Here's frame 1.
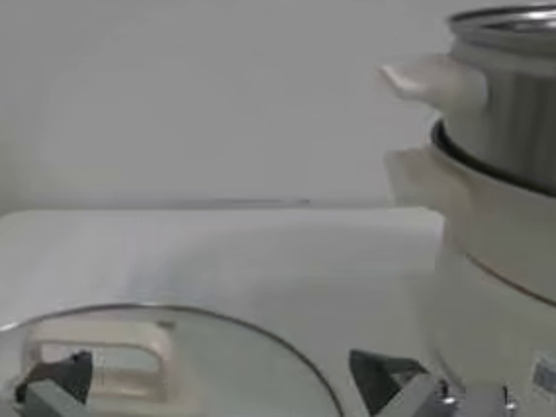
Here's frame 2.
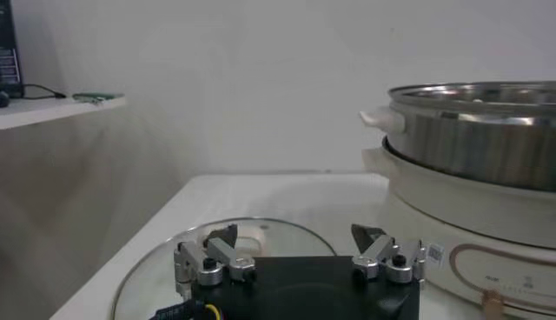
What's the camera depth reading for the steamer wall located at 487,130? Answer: Its depth is about 24.7 centimetres.
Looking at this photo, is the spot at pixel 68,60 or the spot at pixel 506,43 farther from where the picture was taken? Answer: The spot at pixel 68,60 is further.
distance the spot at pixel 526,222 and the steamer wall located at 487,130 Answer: Just about 9.0 centimetres.
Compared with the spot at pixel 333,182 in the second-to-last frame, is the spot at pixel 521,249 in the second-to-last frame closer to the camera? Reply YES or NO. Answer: YES
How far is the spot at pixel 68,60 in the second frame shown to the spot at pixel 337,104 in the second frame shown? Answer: It's about 65.3 centimetres.
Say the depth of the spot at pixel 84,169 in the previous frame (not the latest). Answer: It's about 70.2 centimetres away.
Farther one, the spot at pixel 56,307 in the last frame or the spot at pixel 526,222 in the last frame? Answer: The farther one is the spot at pixel 56,307 in the last frame.
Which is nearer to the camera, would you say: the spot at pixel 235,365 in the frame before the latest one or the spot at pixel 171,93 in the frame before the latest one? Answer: It looks like the spot at pixel 235,365 in the frame before the latest one is nearer.
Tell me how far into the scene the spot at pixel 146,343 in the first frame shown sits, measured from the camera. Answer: It's 34.0 centimetres away.
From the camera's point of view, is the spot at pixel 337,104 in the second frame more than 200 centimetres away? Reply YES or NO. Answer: NO
